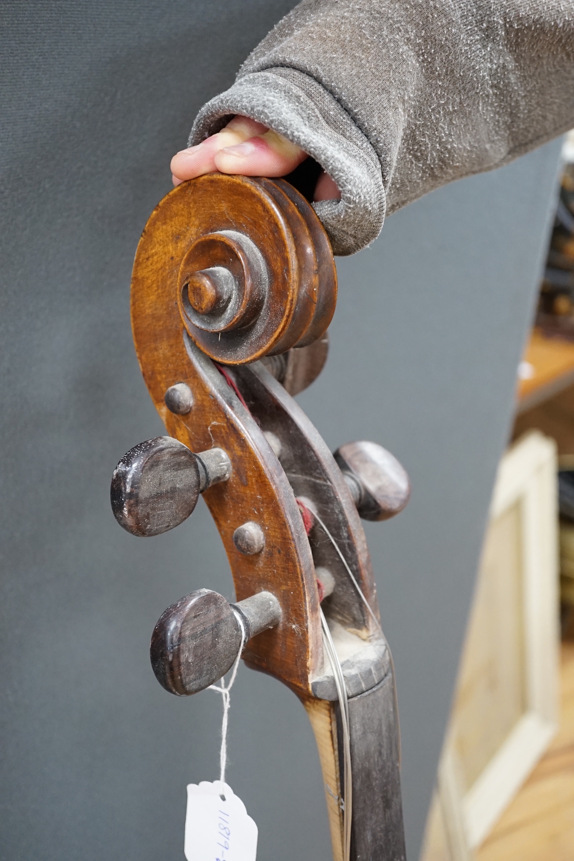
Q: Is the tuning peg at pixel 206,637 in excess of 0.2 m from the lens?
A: Yes.
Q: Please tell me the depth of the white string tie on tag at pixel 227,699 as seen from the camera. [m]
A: About 0.493 m from the camera.
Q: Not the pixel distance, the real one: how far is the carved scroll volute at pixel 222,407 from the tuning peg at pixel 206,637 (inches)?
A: It's about 3.8 in.
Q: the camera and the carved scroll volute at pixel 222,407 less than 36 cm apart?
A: No.
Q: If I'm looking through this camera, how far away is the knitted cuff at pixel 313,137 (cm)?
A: The knitted cuff at pixel 313,137 sits about 41.8 cm away.
